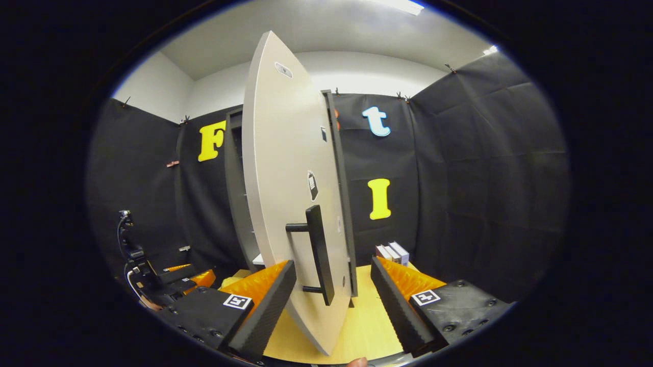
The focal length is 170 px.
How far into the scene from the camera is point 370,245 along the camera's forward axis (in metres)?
1.098

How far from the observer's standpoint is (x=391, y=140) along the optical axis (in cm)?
107.2

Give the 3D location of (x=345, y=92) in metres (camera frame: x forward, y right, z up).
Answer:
(1.089, 0.137, 0.852)

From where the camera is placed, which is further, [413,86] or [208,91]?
[413,86]

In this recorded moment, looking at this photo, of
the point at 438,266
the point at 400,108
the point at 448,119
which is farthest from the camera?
the point at 400,108

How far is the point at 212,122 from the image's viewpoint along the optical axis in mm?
937

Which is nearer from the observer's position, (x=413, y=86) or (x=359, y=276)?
(x=359, y=276)

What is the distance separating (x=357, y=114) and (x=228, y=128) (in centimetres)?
88.8

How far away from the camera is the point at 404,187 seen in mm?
1085

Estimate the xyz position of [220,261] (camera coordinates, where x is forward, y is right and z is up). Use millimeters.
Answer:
(958, -839, -655)

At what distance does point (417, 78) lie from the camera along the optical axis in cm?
112.4

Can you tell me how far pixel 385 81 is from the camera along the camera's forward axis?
1.106m

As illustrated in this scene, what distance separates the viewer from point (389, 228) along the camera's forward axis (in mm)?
1093

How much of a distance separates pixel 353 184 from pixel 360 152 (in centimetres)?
25.4

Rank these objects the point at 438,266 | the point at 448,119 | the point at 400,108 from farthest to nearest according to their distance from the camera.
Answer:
the point at 400,108 → the point at 438,266 → the point at 448,119

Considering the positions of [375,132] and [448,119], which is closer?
[448,119]

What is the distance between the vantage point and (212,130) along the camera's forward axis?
93.7cm

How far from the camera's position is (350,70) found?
1102mm

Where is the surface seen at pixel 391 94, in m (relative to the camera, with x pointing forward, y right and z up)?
(1.097, 0.534, 0.895)

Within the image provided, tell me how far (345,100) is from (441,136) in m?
0.740

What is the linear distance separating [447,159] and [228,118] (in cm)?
118.7

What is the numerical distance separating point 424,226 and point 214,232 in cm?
155.3

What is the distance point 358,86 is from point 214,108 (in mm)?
1210
